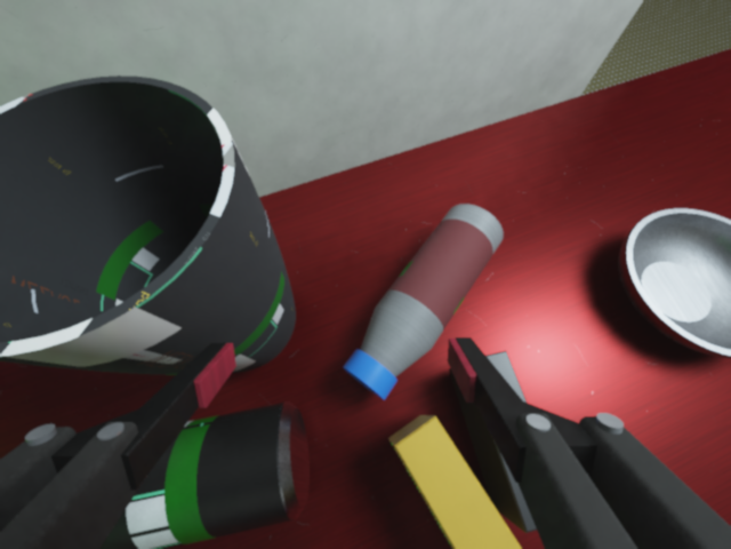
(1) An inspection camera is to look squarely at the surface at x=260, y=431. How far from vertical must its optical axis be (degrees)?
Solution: 32
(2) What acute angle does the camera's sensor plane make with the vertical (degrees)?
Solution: 66
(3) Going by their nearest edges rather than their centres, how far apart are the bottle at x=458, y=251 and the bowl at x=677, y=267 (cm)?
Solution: 8
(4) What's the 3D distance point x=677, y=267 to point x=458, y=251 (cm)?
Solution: 18
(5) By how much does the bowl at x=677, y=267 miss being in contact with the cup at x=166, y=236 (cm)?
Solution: 21
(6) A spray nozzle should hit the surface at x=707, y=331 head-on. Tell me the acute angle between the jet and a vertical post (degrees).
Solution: 26
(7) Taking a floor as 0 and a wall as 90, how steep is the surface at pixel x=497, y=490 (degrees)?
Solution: 90
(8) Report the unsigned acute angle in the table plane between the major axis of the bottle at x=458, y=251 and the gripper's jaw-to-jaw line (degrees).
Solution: 52
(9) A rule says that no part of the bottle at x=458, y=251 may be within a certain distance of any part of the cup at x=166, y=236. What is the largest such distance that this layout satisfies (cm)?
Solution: 4
